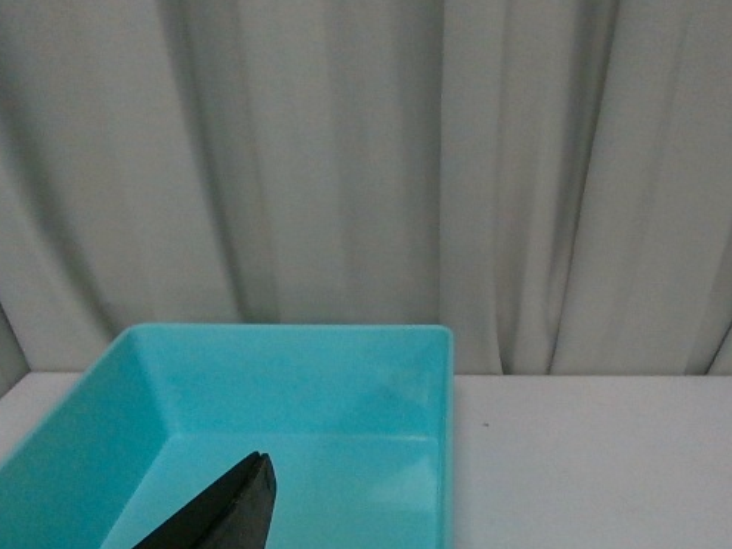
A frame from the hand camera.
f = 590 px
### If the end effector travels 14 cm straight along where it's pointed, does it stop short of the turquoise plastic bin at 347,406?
Yes

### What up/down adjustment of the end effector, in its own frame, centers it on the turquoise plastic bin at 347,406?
20.2 cm down

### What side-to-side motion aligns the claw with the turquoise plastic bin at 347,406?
8.5 cm to the left

